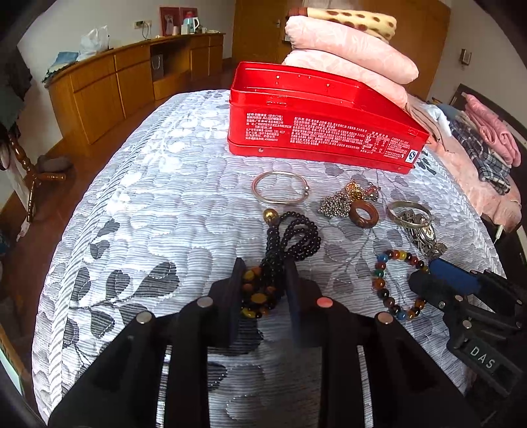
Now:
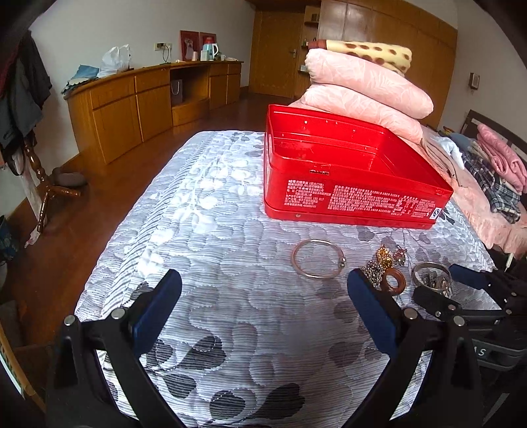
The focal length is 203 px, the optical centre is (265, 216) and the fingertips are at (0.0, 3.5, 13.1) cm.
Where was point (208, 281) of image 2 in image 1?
[168, 210]
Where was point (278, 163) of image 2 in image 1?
[236, 98]
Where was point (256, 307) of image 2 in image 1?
[212, 231]
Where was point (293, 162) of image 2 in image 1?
[249, 95]
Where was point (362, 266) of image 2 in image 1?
[328, 196]
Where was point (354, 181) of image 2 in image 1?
[314, 113]
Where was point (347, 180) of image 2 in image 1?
[307, 111]
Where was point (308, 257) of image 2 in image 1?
[270, 187]
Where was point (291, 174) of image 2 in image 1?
[248, 107]
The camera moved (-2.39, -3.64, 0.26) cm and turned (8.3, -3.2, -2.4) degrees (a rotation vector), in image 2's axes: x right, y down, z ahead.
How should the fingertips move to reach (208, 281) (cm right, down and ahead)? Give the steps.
Match in image 1: (168, 210)
Lens distortion: too large to triangulate
Estimated depth ≈ 14.7 cm
Right of the camera ≈ -4.4 cm
Down from the camera ≈ 5.0 cm
From the fingertips = (right, down, depth) − fingertips = (-4.4, 5.0, 14.7) − (0.0, 3.5, 13.1) = (-4.4, 1.5, 1.6) cm
Between the fingers? no
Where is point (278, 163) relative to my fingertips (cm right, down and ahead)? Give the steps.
Match in image 1: (236, 98)
Lens distortion: too large to triangulate
Estimated depth ≈ 16.7 cm
Right of the camera = (x − centre x) × depth / focal length = (278 − 265) × 16.7 / 203 = 1.1 cm
Down from the camera = (y − centre y) × depth / focal length = (163 − 216) × 16.7 / 203 = -4.4 cm
From the fingertips = (right, down, depth) − fingertips = (1.1, -4.4, 16.7) − (0.0, 3.5, 13.1) = (1.1, -7.9, 3.6) cm
Between the fingers? no
